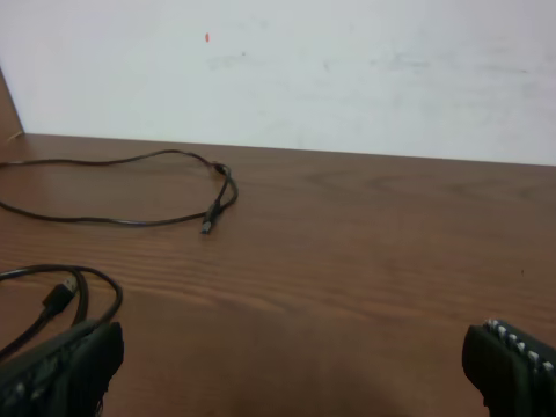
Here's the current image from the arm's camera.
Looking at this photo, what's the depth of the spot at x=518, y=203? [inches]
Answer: 18 in
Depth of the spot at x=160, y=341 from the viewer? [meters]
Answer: 0.30 m
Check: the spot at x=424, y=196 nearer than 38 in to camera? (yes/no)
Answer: yes
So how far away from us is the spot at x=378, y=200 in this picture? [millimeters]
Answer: 478 mm
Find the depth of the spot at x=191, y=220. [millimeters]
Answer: 444 mm
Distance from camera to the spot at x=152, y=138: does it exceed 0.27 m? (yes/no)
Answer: yes
